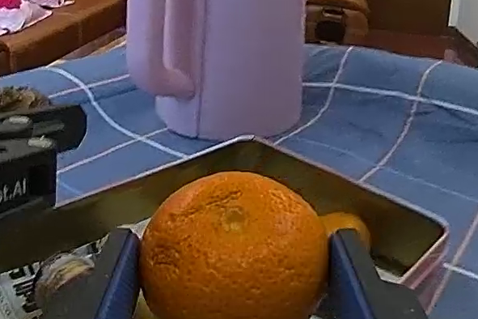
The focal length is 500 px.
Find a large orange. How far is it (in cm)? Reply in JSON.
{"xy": [234, 249], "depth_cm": 10.2}
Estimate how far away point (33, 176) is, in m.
0.119
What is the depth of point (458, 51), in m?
3.686
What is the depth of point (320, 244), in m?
0.109
